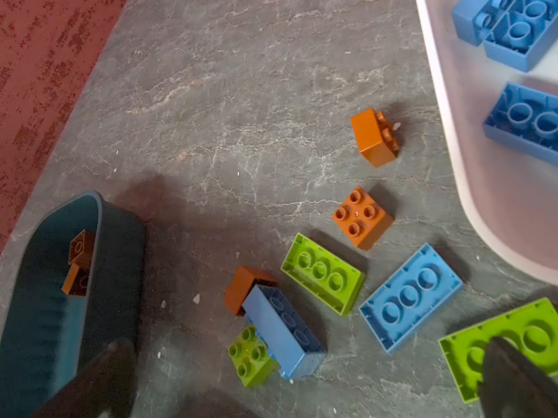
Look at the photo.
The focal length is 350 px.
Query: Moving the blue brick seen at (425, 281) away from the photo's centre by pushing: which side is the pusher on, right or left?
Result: left
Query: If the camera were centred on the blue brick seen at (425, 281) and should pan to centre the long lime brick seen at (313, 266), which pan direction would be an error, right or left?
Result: right
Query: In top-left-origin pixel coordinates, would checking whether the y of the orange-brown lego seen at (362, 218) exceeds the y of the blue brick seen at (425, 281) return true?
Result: no
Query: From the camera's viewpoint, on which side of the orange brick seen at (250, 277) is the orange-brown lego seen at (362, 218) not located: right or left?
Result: left
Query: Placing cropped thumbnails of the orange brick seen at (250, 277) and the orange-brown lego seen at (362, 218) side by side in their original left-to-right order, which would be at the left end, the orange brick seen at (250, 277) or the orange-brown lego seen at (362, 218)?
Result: the orange brick
